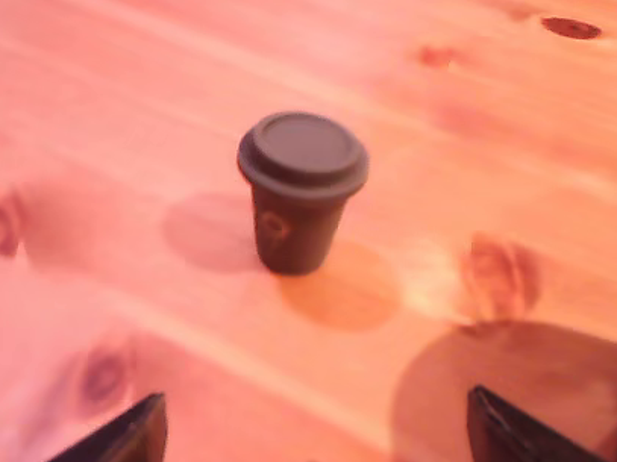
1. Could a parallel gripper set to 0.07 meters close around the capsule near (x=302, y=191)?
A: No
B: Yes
B
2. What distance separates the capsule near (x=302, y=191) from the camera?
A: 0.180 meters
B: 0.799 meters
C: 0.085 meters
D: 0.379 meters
A
